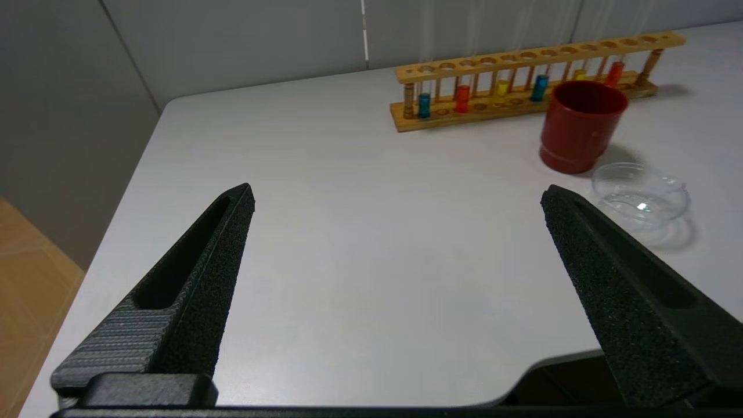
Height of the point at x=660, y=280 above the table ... 24.9 centimetres
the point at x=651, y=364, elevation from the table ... 24.5 centimetres
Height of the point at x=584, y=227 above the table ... 24.3 centimetres
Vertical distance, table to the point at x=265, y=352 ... 0.0 centimetres
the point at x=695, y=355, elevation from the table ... 25.6 centimetres
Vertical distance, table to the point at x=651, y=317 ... 25.1 centimetres
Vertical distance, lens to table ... 32.5 centimetres
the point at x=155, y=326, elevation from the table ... 26.0 centimetres
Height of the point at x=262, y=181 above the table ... 0.0 centimetres
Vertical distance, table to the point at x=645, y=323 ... 24.9 centimetres
